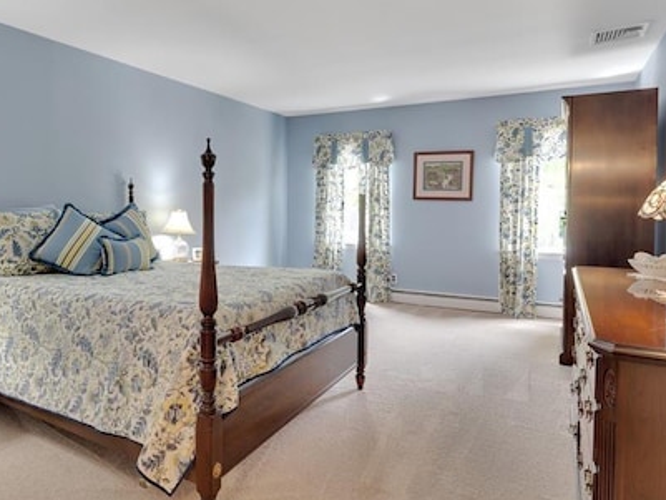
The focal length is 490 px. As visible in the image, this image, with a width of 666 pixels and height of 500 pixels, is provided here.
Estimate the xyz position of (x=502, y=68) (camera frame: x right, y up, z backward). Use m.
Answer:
(1.55, 1.70, -4.68)

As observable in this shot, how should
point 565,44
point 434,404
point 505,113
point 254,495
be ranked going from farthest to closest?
point 505,113 → point 565,44 → point 434,404 → point 254,495

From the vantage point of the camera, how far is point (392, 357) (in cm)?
422

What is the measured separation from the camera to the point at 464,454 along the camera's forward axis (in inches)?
106

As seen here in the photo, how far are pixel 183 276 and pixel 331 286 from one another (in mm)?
963

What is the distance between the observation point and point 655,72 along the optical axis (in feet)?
13.8

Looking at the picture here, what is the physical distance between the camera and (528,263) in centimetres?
579

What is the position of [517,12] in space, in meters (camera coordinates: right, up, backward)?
(1.20, 1.58, -3.31)

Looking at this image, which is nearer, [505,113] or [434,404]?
[434,404]

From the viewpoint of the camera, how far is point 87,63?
12.5 feet

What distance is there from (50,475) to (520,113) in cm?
559

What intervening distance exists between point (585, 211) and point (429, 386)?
1821mm

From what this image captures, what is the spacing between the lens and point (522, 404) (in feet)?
11.0

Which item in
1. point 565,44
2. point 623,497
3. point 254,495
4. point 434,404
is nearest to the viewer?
point 623,497

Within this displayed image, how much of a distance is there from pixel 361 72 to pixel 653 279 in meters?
3.07

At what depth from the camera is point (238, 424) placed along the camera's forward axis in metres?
2.21

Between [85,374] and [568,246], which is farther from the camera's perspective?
[568,246]

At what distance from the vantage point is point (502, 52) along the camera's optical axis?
417cm

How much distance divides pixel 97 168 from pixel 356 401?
2.85 m

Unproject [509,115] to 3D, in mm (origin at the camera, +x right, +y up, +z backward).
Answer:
(1985, 1559, -5817)

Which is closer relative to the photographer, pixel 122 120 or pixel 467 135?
pixel 122 120

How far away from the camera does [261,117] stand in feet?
20.8

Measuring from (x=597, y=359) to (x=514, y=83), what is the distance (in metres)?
4.53
